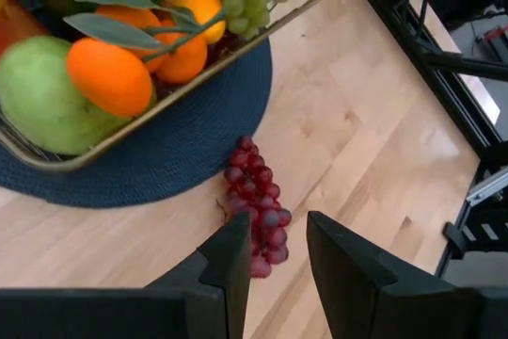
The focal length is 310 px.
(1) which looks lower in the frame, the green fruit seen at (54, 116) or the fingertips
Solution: the fingertips
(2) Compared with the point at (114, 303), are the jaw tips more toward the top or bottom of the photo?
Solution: top
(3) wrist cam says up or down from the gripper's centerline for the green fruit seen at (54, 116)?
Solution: up
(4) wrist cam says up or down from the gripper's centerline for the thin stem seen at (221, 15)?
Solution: up
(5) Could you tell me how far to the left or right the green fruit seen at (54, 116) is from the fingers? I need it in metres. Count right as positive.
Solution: -0.121
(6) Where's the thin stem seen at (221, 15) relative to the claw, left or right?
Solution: left
